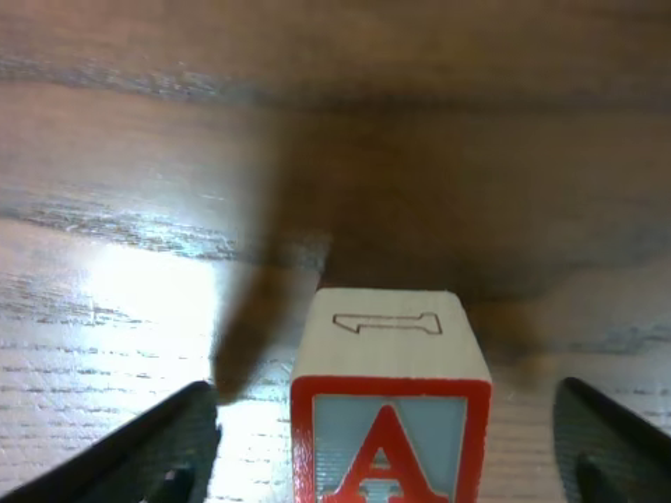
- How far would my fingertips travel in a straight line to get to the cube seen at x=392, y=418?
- approx 0.031 m
